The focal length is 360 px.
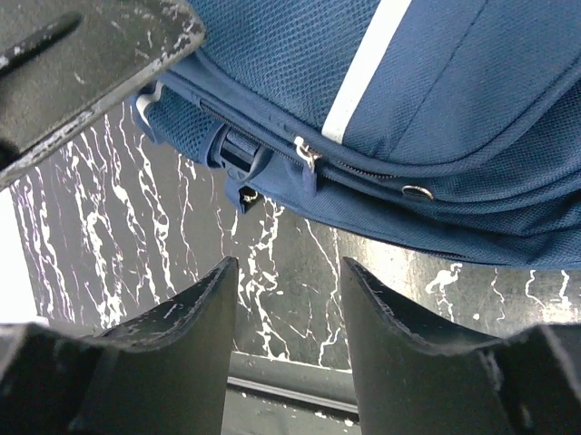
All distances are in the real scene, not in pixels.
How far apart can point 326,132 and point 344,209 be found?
52mm

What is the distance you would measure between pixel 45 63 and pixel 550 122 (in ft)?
0.490

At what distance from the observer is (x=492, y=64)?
0.341 feet

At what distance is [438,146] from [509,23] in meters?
0.038

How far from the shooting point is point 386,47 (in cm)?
11.6

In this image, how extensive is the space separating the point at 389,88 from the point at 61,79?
101 millimetres

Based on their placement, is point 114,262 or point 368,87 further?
point 114,262

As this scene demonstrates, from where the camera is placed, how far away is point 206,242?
345mm

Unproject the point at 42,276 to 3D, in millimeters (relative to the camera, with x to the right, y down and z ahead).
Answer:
(-409, 90, 570)

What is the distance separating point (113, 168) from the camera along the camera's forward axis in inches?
16.22

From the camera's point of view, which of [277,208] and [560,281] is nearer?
[560,281]

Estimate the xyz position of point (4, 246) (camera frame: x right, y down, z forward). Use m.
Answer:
(-0.491, 0.043, 0.595)

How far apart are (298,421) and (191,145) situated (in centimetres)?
25.5

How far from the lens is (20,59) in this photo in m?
0.095

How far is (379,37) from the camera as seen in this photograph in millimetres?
117

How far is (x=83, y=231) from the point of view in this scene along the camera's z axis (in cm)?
47.3

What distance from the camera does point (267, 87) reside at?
144mm

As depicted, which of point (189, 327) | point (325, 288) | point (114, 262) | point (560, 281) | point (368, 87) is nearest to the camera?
point (189, 327)

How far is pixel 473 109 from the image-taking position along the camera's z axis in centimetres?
11.0

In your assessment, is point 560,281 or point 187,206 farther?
point 187,206

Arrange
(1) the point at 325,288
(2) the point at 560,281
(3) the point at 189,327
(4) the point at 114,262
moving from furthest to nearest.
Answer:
(4) the point at 114,262
(1) the point at 325,288
(2) the point at 560,281
(3) the point at 189,327

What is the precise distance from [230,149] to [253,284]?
0.467 ft

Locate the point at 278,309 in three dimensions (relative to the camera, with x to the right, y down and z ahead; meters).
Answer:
(-0.014, 0.077, 0.310)
